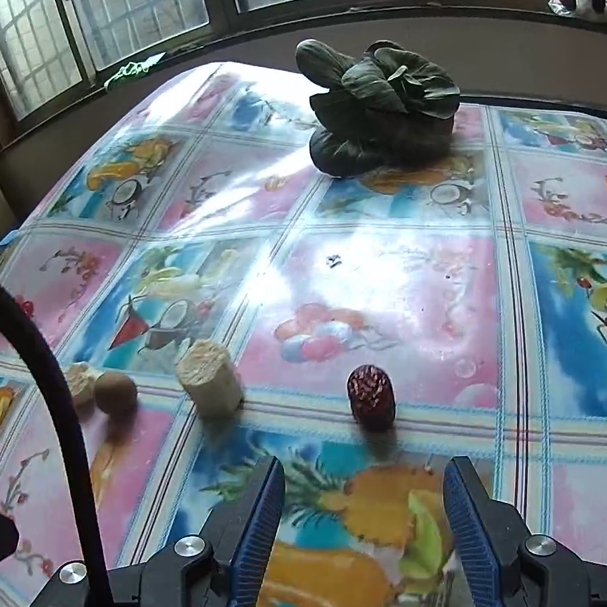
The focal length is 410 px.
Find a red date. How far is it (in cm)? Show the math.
Pixel: (370, 396)
Edge pixels: (366, 365), (377, 433)
Apparent size = √((377 - 366)² + (433 - 365)²) = 69 px
Real size ≈ 2.8 cm
Depth = focal length × real size / apparent size = 410 × 2.8 / 69 = 16.6 cm
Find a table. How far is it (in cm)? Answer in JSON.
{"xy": [487, 305], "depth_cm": 20.3}
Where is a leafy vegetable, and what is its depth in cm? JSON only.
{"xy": [382, 106], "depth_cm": 29.1}
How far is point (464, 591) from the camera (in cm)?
12.4
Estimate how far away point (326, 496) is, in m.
0.155
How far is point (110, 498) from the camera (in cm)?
16.4
